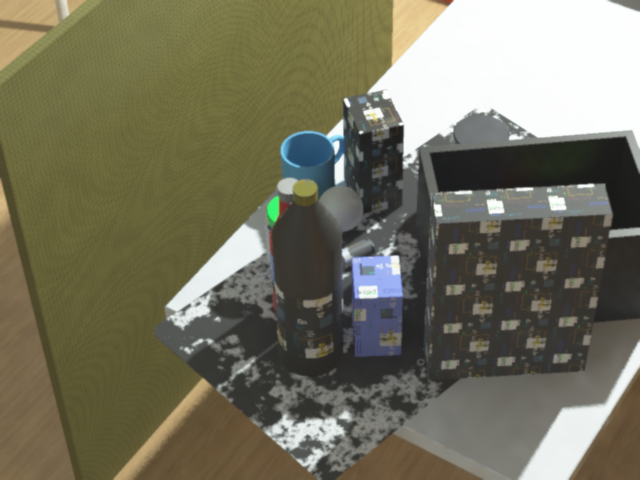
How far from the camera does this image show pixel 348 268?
2084mm

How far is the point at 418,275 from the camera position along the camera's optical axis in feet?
6.80

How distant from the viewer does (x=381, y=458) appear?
2696 millimetres

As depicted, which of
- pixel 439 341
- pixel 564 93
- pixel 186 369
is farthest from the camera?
pixel 186 369

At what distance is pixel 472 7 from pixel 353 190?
1.799 feet

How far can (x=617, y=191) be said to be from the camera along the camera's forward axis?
208.6 centimetres

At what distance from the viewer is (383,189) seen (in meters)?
2.13

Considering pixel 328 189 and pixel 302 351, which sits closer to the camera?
pixel 302 351

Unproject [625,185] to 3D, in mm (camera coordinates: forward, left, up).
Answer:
(2040, -429, 76)

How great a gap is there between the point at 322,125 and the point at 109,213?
67.2 cm

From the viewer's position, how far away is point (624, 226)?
2.06m

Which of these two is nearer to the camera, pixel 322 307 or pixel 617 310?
pixel 322 307

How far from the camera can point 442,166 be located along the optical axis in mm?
2022

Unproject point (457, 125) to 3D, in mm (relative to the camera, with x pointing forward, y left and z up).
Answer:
(2094, -198, 165)

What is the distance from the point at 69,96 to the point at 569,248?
2.511ft

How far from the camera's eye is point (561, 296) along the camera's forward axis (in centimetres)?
183.2

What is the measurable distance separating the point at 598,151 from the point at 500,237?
35.3 centimetres
